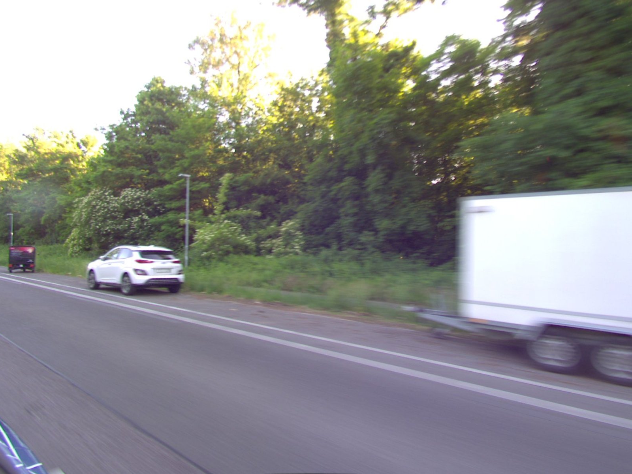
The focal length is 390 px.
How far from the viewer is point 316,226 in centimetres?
2404

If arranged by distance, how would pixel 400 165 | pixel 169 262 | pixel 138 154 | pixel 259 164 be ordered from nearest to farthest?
pixel 169 262, pixel 400 165, pixel 259 164, pixel 138 154

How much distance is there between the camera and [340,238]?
21042mm

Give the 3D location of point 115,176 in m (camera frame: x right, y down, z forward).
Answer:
(-14.38, -4.23, 28.14)

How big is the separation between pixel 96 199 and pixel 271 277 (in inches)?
701

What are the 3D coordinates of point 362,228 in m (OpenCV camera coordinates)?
(2.40, -0.42, 20.21)

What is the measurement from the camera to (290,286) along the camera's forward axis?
50.1 ft

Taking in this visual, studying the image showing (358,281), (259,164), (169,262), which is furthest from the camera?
(259,164)

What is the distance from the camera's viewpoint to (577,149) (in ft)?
30.4

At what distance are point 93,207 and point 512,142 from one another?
2660 centimetres

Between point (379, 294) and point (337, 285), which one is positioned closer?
point (379, 294)

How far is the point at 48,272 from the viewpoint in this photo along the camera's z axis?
23.1m

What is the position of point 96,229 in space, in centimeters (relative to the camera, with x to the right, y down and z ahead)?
(-1501, -48, 2683)

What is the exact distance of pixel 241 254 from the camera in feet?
74.0

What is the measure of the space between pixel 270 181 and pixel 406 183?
11854 mm

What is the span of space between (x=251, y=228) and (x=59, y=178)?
23.0 metres

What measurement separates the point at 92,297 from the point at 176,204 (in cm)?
1480

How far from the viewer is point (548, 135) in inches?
363

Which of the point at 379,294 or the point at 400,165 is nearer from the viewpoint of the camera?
the point at 379,294

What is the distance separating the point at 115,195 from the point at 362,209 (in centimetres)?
1850

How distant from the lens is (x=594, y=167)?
963 centimetres

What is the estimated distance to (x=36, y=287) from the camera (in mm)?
15000

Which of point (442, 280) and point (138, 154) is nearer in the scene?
point (442, 280)
